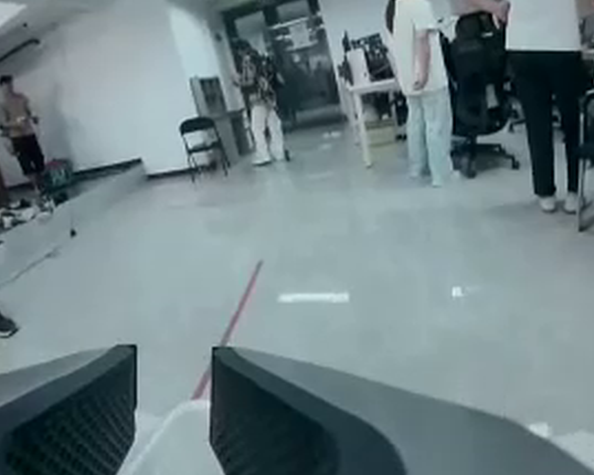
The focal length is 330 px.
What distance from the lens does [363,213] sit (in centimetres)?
235.5

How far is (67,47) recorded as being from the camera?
371.5 centimetres

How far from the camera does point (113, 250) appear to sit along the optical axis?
2.41m

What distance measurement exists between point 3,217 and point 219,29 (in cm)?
479.4

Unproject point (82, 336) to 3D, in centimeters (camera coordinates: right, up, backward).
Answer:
(-103.2, -54.3, -143.3)

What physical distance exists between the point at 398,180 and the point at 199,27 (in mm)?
3948

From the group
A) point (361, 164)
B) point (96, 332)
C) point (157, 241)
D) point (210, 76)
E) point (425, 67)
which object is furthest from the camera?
point (210, 76)

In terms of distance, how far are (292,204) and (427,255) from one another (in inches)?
48.92

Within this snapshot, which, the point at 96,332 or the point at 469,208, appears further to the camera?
the point at 469,208

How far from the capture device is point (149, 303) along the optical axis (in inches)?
66.03

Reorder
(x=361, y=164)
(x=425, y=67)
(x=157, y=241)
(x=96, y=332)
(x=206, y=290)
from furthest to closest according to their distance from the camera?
1. (x=361, y=164)
2. (x=157, y=241)
3. (x=425, y=67)
4. (x=206, y=290)
5. (x=96, y=332)

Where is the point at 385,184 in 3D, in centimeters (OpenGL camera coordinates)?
(72.1, 41.3, -278.4)

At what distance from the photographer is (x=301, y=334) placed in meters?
1.38

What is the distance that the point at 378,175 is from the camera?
3.02 metres

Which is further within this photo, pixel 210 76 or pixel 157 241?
pixel 210 76

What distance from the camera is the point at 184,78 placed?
4.01 m

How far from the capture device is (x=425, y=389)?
105.9cm

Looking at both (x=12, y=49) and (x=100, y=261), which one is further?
(x=12, y=49)

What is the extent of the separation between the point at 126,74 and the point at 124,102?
435 millimetres

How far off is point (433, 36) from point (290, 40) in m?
4.12

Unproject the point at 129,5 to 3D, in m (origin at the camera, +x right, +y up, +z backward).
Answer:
(-2.117, 3.213, -3.505)

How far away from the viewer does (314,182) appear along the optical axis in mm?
3154

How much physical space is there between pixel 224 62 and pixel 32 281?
15.701ft
